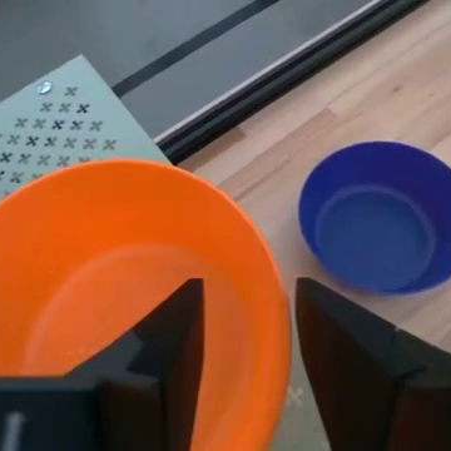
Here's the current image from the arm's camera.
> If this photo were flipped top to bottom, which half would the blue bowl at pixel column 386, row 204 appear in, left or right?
right
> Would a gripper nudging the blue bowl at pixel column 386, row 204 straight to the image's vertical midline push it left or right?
left
